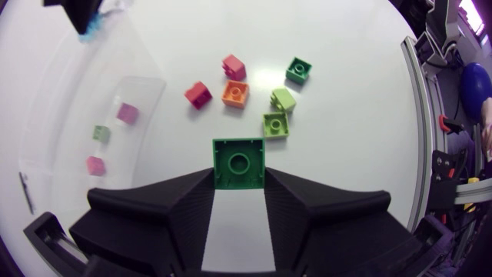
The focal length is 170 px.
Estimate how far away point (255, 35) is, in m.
0.30
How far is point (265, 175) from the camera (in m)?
0.10
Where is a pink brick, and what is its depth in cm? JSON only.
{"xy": [94, 162], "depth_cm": 15.5}
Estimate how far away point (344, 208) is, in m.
0.04
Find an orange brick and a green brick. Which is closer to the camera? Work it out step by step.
Orange brick: pixel (234, 95), depth ≈ 24.1 cm
Green brick: pixel (238, 152), depth ≈ 11.3 cm
Depths: 11.3 < 24.1
Answer: green brick
